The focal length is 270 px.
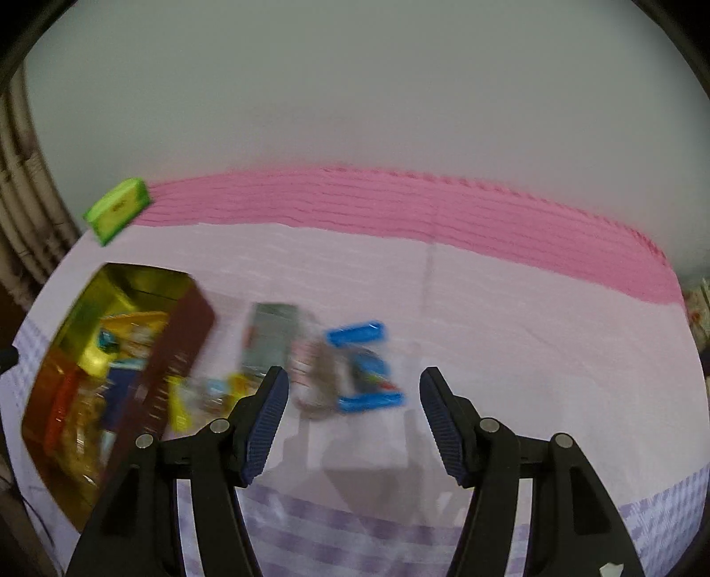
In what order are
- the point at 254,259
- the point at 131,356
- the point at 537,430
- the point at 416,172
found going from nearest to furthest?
the point at 537,430
the point at 131,356
the point at 254,259
the point at 416,172

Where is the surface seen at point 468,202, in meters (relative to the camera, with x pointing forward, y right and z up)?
(0.313, 0.148, 0.127)

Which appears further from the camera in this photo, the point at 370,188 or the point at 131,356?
the point at 370,188

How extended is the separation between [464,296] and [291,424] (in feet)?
0.566

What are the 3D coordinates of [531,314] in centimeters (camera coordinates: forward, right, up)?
(20.8, 16.0, -1.2)

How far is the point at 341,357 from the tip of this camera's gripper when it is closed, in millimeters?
46

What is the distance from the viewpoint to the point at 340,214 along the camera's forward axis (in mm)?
309

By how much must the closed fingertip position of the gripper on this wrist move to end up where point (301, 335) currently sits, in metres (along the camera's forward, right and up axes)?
(0.051, -0.035, 0.014)

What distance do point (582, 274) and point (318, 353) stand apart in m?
0.304

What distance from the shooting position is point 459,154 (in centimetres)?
31.4

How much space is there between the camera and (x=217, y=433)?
0.228 ft

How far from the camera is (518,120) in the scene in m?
0.248

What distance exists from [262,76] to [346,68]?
0.403ft

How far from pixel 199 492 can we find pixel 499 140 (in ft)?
1.375

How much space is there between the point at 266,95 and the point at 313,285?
301mm

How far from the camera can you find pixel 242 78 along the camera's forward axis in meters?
0.276

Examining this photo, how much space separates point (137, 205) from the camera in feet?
1.202

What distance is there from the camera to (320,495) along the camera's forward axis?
0.444 feet

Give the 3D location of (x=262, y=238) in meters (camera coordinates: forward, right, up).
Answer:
(0.287, -0.101, 0.069)

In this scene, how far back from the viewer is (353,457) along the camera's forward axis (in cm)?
15.1

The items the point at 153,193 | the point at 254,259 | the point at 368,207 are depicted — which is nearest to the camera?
the point at 254,259

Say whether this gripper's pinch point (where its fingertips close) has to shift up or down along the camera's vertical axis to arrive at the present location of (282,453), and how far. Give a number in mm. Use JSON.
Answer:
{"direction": "down", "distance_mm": 62}

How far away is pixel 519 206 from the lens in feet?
0.994

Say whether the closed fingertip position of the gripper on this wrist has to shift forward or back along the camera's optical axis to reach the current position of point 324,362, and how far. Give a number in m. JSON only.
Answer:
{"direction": "forward", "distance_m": 0.034}

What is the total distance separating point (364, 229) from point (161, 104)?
45.3cm

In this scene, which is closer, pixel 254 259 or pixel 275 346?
pixel 275 346

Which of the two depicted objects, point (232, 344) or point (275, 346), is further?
point (232, 344)
